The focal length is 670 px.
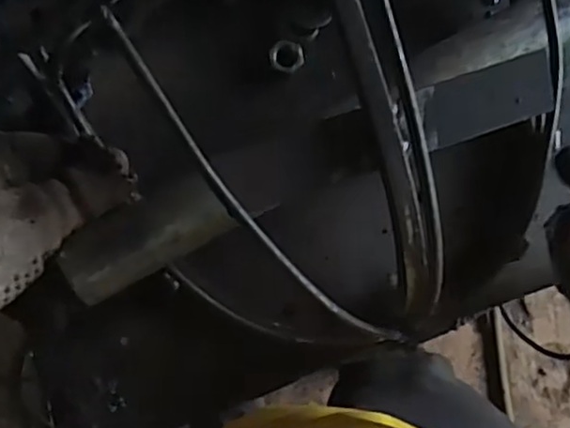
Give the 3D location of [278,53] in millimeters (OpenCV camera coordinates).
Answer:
(-4, -85, 360)

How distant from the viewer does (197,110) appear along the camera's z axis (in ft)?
1.20

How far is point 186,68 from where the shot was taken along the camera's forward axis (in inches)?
14.21

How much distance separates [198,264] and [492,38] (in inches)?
7.15

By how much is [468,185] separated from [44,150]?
0.693 feet

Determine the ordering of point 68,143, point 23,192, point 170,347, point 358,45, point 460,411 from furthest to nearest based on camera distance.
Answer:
point 460,411 → point 170,347 → point 68,143 → point 23,192 → point 358,45

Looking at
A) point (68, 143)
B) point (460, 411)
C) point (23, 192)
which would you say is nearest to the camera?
point (23, 192)

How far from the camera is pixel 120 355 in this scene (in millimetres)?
349

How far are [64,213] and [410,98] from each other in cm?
15.4

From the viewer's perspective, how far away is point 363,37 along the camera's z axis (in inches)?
9.98

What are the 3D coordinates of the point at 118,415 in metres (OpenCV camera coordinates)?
(-0.085, 0.103, 0.343)

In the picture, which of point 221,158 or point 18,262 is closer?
point 18,262

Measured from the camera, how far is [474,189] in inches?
13.97

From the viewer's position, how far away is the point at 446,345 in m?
1.23

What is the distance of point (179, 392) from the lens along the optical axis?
0.35 meters

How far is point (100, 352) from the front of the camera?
347mm

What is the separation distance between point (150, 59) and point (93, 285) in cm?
12.9

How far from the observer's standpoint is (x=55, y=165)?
30.0cm

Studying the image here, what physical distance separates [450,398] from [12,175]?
40.2cm

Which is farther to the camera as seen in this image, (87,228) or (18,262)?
(87,228)

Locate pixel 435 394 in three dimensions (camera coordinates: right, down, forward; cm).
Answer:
(12.2, 14.7, 54.4)

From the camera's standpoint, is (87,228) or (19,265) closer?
(19,265)

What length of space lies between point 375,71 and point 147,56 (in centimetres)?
14.7
